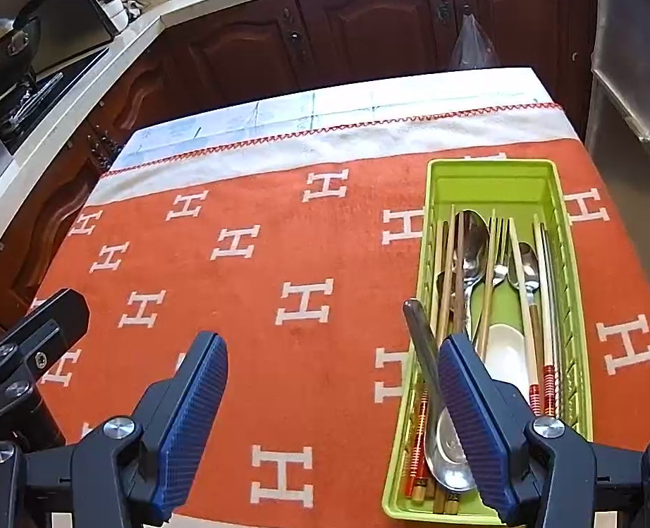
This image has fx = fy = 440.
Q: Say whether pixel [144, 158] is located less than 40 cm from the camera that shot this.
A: no
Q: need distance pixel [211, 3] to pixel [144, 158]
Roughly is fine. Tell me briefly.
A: The Euclidean distance from pixel [211, 3] to pixel [144, 158] measures 53 cm.
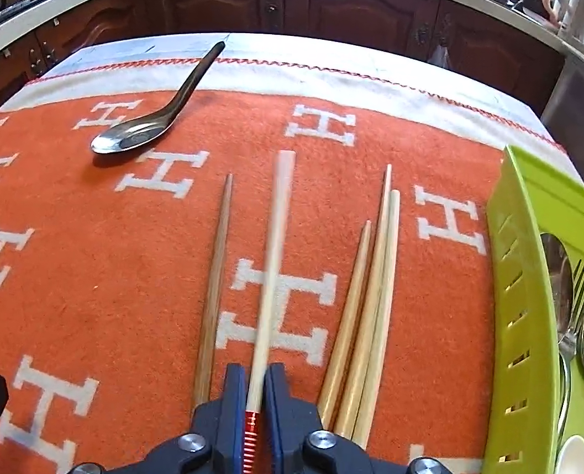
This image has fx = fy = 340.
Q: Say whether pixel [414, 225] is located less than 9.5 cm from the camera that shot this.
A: no
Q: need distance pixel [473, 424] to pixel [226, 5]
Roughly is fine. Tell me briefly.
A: The Euclidean distance from pixel [473, 424] to pixel [226, 5] measures 90 cm.
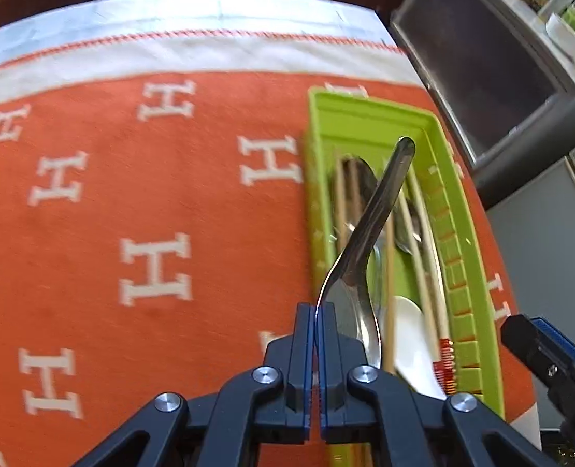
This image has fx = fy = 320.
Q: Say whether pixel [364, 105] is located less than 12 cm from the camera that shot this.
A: no
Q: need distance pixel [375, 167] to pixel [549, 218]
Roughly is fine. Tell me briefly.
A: The Euclidean distance from pixel [375, 167] to pixel [549, 218] measures 47 cm.
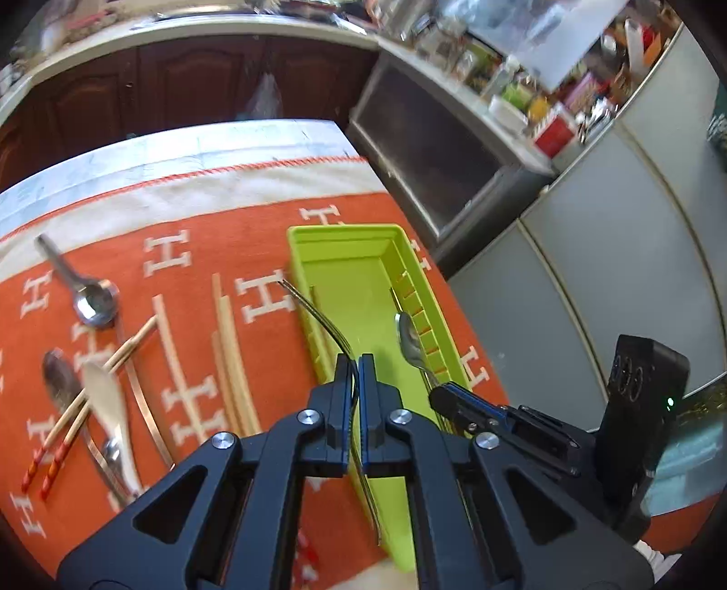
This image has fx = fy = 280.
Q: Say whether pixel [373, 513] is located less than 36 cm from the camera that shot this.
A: yes
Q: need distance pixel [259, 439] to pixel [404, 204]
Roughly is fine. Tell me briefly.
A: The Euclidean distance from pixel [259, 439] to pixel [404, 204] measures 80 cm.
